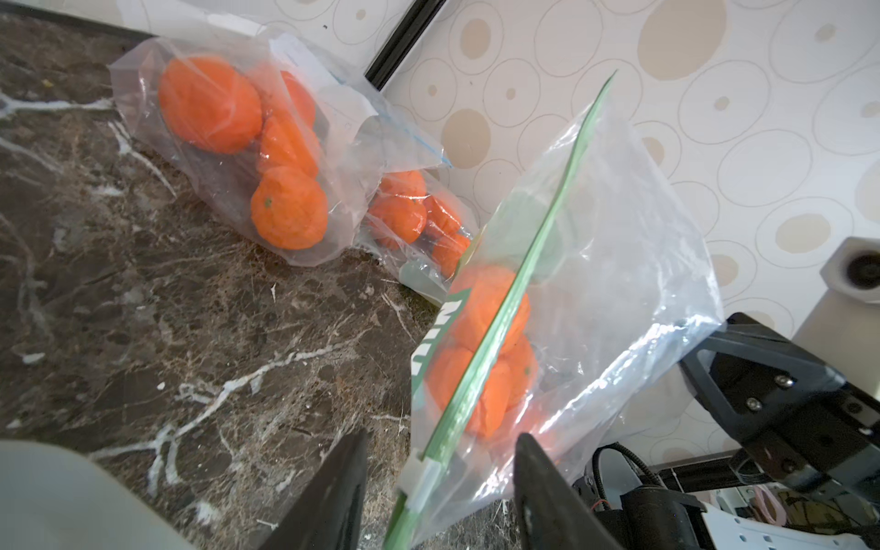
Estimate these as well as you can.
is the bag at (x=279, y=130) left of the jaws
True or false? True
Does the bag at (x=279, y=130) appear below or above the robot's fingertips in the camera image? Above
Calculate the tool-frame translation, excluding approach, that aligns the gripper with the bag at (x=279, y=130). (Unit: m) Left: 0.142 m, up: 0.070 m
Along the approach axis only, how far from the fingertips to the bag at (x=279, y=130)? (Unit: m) 0.242 m
